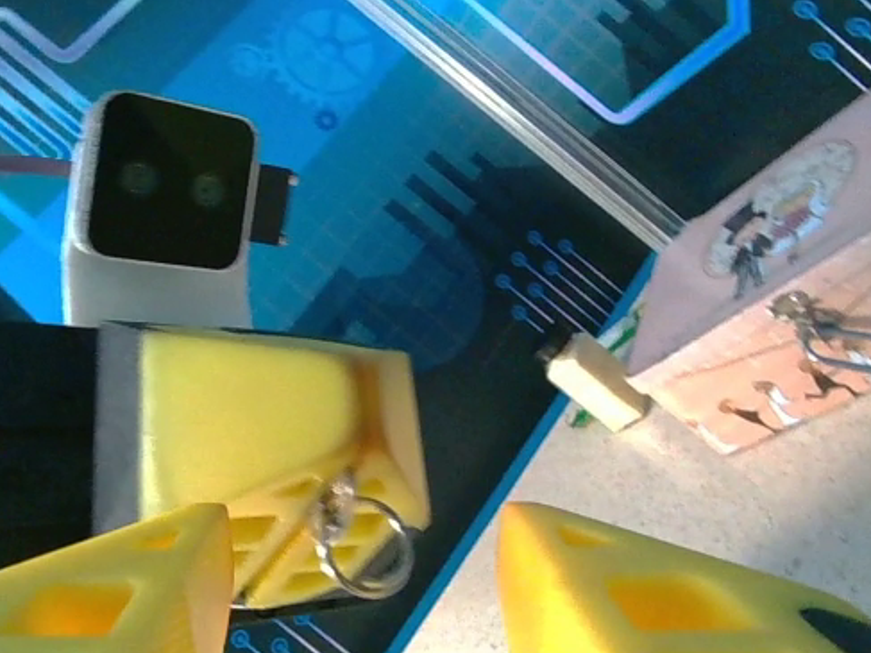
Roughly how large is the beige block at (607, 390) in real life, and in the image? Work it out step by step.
True size ~ 9.5 cm
Opposite edges: (560, 350), (641, 420)
Apparent size = sqrt((641 - 560)**2 + (420 - 350)**2) = 107 px
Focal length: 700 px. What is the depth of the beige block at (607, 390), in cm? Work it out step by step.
Distance = focal length * true size / apparent size = 700 * 9.5 / 107 = 62.1 cm
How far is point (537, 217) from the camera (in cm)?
90.0
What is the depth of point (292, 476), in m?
0.10
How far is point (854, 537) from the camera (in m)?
0.35
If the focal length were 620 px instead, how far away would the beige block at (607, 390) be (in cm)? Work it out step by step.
Distance = focal length * true size / apparent size = 620 * 9.5 / 107 = 55.0 cm
